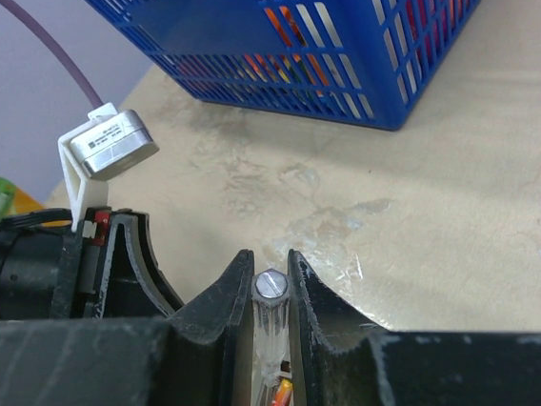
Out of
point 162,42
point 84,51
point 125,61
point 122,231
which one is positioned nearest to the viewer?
point 122,231

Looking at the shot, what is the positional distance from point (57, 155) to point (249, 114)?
400mm

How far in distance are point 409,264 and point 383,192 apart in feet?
0.218

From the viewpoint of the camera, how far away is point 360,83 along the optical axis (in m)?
0.284

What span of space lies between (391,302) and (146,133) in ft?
0.618

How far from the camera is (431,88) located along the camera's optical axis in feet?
1.089

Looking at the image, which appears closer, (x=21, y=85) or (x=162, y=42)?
(x=162, y=42)

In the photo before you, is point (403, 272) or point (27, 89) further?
point (27, 89)

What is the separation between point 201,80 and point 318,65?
0.665 ft

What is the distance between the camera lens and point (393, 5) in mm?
252

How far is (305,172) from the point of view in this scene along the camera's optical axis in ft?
1.165

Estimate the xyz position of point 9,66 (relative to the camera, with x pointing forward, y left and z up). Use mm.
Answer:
(586, 406, 212)

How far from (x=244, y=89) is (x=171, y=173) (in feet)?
0.469

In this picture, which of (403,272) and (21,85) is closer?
(403,272)

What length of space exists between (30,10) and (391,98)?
0.596m

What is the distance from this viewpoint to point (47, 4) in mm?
603

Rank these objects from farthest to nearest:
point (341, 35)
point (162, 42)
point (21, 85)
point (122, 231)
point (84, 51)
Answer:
point (84, 51), point (21, 85), point (162, 42), point (341, 35), point (122, 231)

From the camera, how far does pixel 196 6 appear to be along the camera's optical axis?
0.311 meters

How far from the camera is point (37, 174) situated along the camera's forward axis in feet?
2.110

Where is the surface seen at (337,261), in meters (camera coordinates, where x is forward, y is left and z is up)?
(0.286, -0.051, -0.045)

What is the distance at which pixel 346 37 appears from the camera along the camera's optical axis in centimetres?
24.7

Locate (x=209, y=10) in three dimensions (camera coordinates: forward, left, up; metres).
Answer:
(0.308, 0.050, 0.156)

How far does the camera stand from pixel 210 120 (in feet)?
1.629
